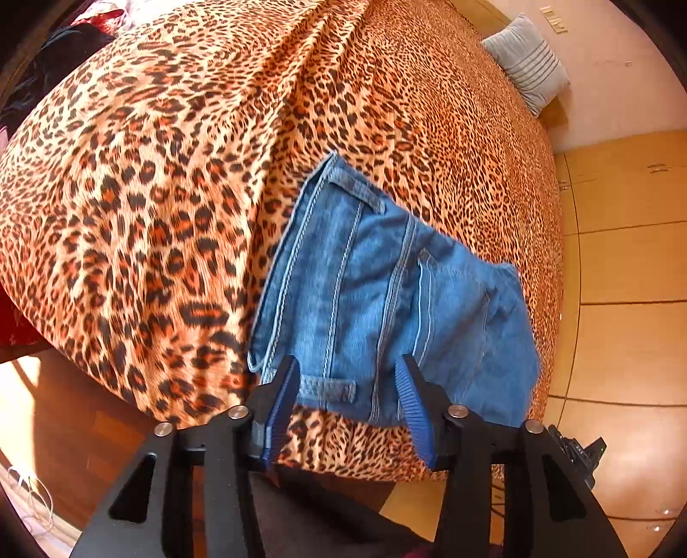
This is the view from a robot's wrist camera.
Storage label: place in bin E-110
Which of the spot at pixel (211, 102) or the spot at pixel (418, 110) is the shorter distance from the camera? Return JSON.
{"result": "spot at pixel (211, 102)"}

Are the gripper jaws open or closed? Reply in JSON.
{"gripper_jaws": "open"}

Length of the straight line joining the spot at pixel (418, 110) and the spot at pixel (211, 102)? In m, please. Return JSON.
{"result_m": 0.283}

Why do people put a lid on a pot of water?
A lid traps heat, so the water boils faster.

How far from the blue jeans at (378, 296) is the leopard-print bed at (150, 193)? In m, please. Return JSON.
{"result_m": 0.187}

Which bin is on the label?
Bin E-110

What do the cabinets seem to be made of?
They seem to be made of light-coloured wood.

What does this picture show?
A two-jawed gripper is held over a blue denim garment lying on a leopard-print cover, with a cushion and wooden cabinets in the background.

